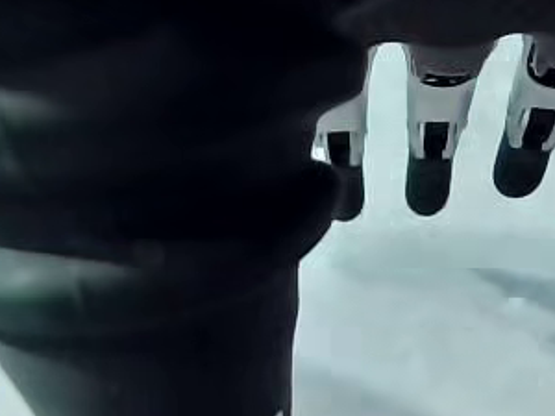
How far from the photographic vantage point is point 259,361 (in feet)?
0.20

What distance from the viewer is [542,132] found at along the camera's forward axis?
137 millimetres

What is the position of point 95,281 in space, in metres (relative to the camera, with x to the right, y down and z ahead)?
(-0.017, 0.007, 0.053)

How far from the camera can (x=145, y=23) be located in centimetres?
4.8

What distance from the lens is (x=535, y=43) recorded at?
0.356 feet

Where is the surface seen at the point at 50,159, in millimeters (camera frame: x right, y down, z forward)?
(-18, -4, 50)

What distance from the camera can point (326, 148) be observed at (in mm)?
157

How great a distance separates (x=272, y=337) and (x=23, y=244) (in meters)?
0.03

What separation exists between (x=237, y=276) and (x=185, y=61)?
0.02 meters

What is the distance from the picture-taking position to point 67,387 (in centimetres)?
5.7

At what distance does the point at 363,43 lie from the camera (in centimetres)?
6.8

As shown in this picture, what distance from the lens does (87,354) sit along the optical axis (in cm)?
5.6

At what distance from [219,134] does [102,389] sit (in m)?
0.03

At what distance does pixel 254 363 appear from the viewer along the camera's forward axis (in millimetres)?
60

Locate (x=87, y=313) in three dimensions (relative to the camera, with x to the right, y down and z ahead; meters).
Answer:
(-0.018, 0.010, 0.054)

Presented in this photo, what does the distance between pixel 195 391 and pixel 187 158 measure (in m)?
0.02

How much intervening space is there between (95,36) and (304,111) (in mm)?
19
